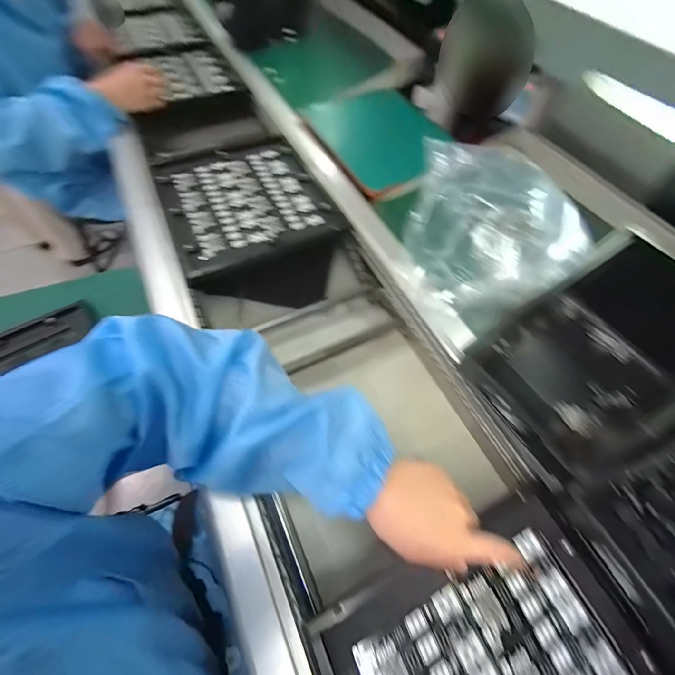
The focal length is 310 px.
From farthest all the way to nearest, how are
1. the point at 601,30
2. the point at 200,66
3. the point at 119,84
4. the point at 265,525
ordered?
1. the point at 200,66
2. the point at 119,84
3. the point at 601,30
4. the point at 265,525

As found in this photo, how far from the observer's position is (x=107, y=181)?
2.854 feet

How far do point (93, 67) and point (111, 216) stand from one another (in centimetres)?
38.7

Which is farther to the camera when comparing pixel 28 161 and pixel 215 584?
pixel 28 161

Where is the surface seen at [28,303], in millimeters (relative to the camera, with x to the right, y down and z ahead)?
(-641, -71, 653)

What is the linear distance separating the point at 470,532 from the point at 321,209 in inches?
20.59

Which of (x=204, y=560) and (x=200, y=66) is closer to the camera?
(x=204, y=560)

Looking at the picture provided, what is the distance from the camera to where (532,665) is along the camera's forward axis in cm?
27.7

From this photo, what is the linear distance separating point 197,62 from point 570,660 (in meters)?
1.469

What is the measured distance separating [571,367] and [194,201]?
661 millimetres

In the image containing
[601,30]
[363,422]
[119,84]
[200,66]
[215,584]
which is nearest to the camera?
[363,422]

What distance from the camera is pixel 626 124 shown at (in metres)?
0.625

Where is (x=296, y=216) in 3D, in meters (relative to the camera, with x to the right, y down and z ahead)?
(-0.073, -0.215, 0.562)

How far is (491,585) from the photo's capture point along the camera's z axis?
30.4cm

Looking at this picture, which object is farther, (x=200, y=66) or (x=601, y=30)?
(x=200, y=66)

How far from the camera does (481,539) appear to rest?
263mm

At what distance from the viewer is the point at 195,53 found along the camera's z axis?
38.38 inches

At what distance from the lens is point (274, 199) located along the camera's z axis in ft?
1.922

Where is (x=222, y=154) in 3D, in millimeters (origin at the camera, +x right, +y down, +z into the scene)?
(-235, -374, 644)

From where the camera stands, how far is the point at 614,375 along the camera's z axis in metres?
0.390

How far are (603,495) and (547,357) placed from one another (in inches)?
6.67

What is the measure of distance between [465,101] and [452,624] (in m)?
0.986

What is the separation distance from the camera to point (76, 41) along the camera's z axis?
79.7 cm
